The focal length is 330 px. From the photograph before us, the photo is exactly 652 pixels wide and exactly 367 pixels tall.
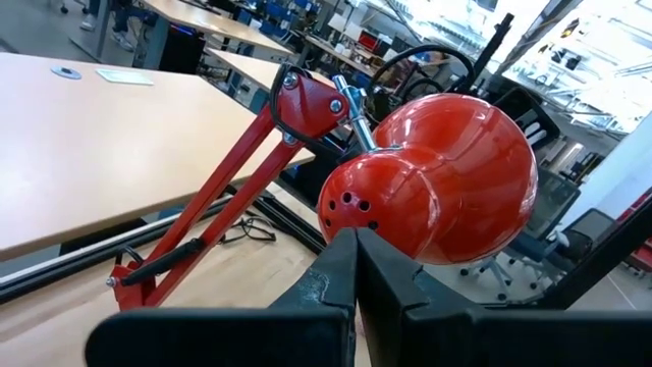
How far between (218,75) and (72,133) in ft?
10.873

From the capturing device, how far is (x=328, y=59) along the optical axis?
5.267 m

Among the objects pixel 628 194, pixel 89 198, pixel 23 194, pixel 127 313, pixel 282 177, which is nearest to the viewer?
pixel 127 313

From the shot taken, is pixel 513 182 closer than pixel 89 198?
Yes

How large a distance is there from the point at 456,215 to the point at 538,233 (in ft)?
11.246

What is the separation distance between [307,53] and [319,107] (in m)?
5.391

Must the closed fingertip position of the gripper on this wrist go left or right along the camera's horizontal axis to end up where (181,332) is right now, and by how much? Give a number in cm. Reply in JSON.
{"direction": "left", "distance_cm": 2.5}

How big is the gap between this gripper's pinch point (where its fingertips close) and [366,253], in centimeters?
2.4

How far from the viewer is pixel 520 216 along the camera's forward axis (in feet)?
0.630

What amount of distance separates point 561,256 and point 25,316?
4.010 metres

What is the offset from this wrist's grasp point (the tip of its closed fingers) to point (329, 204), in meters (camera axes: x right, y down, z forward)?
(-0.009, -0.011, 0.044)

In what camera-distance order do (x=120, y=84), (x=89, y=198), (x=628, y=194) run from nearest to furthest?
(x=89, y=198) < (x=120, y=84) < (x=628, y=194)

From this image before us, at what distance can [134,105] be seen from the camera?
1.072 metres

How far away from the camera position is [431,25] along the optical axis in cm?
541.5

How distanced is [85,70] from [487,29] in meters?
5.434

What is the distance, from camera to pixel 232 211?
22.1 cm

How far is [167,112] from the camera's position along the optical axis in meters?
1.146

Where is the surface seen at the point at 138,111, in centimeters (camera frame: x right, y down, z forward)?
(-60.9, -23.9, 105.0)

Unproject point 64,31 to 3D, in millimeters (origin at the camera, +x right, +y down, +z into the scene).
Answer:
(-2713, -1597, 3360)

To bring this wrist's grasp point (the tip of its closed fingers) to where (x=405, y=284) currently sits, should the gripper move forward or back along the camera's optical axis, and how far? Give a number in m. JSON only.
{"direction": "back", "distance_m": 0.043}

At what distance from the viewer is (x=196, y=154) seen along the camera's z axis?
0.997 m

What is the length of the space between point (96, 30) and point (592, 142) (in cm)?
620.2

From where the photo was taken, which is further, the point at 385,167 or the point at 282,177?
the point at 282,177

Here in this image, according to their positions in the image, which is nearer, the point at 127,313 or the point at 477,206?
the point at 127,313

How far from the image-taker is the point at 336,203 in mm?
151

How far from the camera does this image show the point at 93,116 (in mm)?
899

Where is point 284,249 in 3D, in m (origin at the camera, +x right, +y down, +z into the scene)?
(-0.110, 0.161, 0.841)
